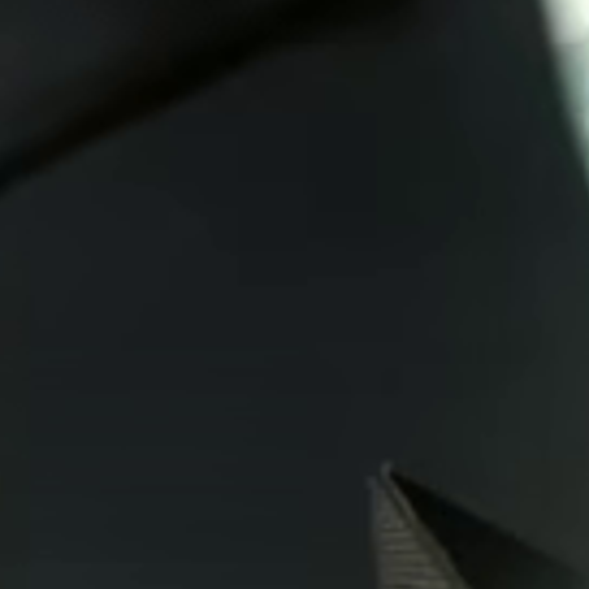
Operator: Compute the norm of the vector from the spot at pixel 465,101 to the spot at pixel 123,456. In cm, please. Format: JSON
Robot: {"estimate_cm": 16.8}
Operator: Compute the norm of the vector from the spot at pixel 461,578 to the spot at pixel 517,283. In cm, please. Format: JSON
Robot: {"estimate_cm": 10.2}
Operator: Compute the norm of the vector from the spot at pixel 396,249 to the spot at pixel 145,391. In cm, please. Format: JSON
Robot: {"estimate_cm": 10.5}
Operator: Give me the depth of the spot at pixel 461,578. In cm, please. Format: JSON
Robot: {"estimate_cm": 15.5}
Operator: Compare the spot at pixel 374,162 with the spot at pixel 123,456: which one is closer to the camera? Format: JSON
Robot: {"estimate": "spot at pixel 374,162"}
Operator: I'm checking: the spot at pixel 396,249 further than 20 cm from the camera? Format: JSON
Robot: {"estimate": true}
